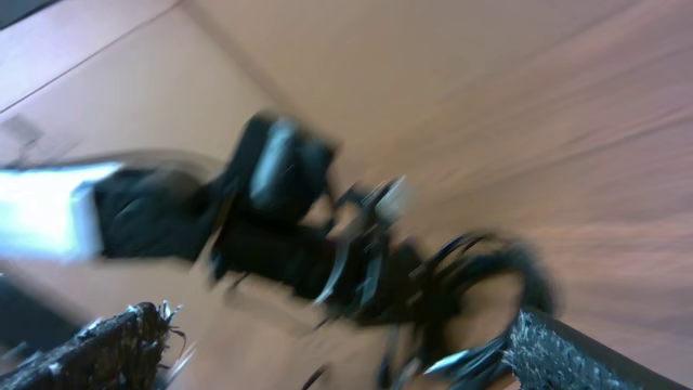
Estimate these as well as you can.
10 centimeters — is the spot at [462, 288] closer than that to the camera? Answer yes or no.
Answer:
No.
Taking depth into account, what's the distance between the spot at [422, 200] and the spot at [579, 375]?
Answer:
45.3 centimeters.
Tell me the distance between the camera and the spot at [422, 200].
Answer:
51.5 centimeters.
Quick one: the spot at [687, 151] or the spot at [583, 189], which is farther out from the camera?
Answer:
The spot at [583, 189].
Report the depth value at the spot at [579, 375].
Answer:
6.8 centimeters.
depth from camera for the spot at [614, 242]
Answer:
25.8 centimeters.
